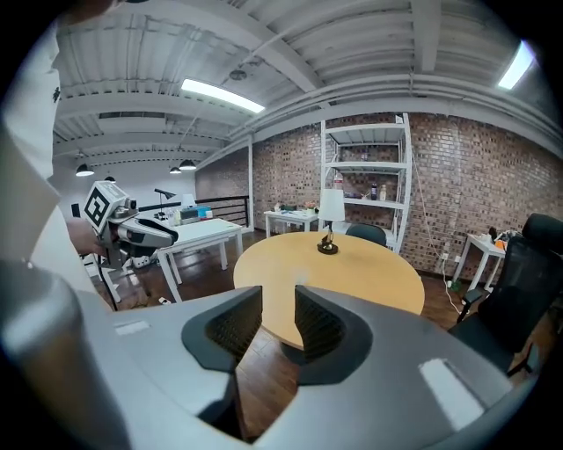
Prompt: Say how far the surface at (262, 217) is from the surface at (228, 275).
a) 1.90 m b) 0.98 m c) 3.69 m d) 7.18 m
Response: a) 1.90 m

Prompt: Looking at this photo, what's the depth of the surface at (254, 219)?
a) 6.68 m b) 1.93 m c) 3.59 m
Response: c) 3.59 m

Prompt: Checking: how far is the surface at (307, 228) from my camera right now?
a) 2.71 m b) 1.77 m c) 1.15 m d) 4.16 m
Response: b) 1.77 m

Prompt: How far would I have to move to get from the surface at (223, 276) to the surface at (257, 141) in a straight line?
a) 10.69 m b) 5.73 m c) 19.96 m d) 3.07 m
Response: d) 3.07 m

Prompt: Under 8 m from the camera, the surface at (262, 217)?
a) Yes b) No
Response: a) Yes

Prompt: What's the range from the camera to the surface at (201, 134)?
a) 6.01 m b) 3.06 m
Response: b) 3.06 m

Prompt: delta depth the surface at (257, 141) vs the surface at (228, 275)?
a) 5.54 m b) 11.46 m c) 2.68 m d) 1.29 m
Response: d) 1.29 m

